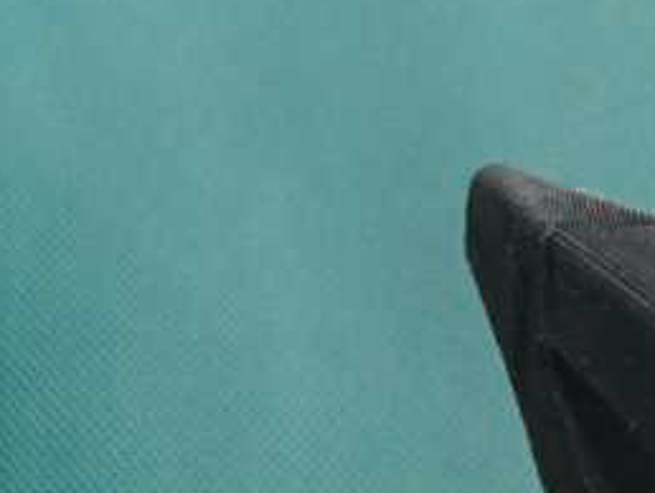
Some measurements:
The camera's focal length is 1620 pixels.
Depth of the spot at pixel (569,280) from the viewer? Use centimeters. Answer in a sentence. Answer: The z-distance from the camera to the spot at pixel (569,280) is 13.5cm.
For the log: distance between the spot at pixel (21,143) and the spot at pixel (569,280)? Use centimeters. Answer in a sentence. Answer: The distance separating the spot at pixel (21,143) and the spot at pixel (569,280) is roughly 14.0cm.
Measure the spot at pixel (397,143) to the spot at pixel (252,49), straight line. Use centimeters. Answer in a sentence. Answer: As the crow flies, the spot at pixel (397,143) to the spot at pixel (252,49) is 2.8cm.
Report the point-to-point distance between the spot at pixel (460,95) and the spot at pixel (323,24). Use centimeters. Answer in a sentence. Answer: The spot at pixel (323,24) lies at a distance from the spot at pixel (460,95) of about 2.5cm.
